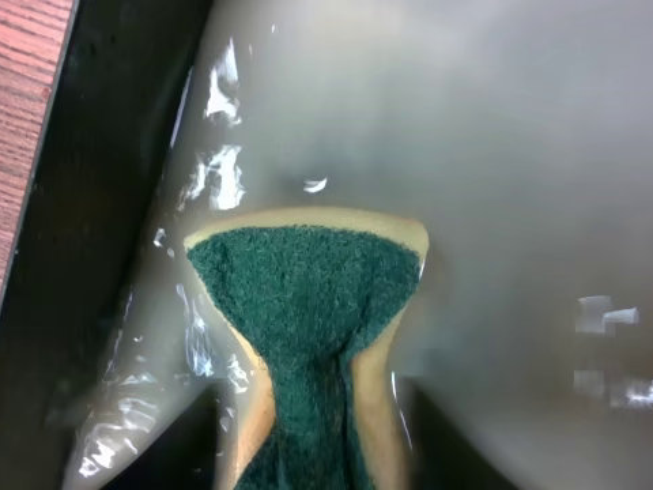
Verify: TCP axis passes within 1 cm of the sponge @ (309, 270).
no
